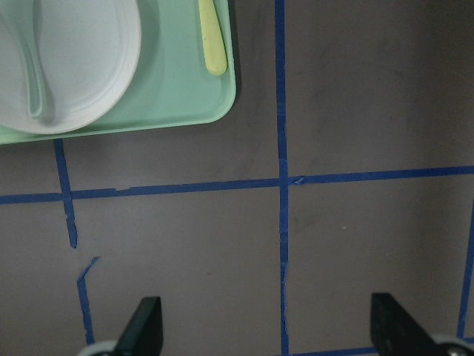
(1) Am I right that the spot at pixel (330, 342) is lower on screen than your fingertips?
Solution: Yes.
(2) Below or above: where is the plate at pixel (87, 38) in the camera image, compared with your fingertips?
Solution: Above.
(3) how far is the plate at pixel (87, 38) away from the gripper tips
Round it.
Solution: Approximately 32 centimeters.
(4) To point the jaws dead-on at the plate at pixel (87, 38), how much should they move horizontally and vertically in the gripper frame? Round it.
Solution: Left by 16 centimeters and up by 18 centimeters.
